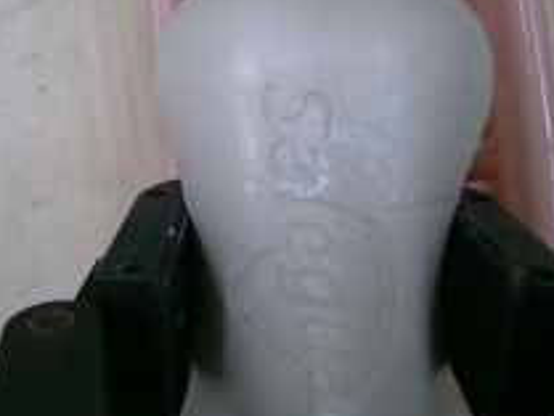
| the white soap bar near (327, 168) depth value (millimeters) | 65 |
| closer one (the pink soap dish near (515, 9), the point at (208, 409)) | point at (208, 409) |
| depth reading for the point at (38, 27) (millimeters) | 149 |
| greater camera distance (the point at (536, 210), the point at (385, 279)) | point at (536, 210) |
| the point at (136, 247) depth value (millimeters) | 71 |
